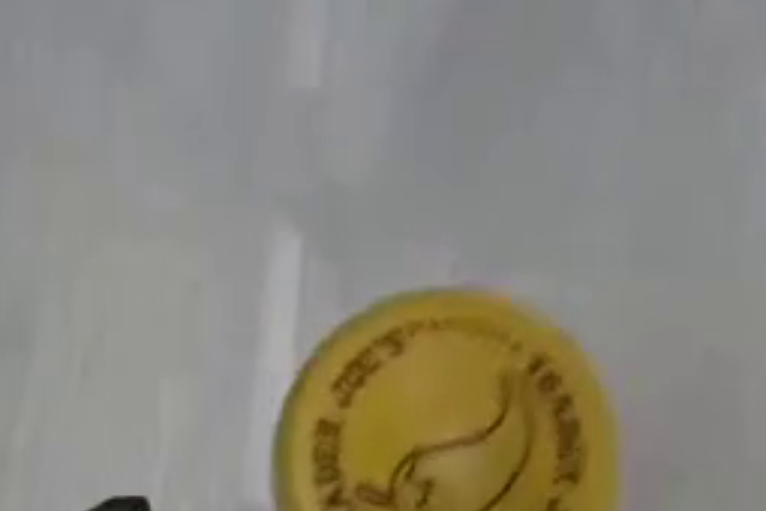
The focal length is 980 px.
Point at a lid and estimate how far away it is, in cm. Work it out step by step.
Position in the image: (443, 461)
Opposite edges: (274, 462), (617, 462)
Apparent span = 617 − 274 = 343 px
Physical span ≈ 4.6 cm
Depth = focal length × physical span / apparent span = 980 × 4.6 / 343 = 13.1 cm
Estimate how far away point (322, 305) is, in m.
0.250
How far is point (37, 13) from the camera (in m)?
0.266
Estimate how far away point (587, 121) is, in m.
0.254
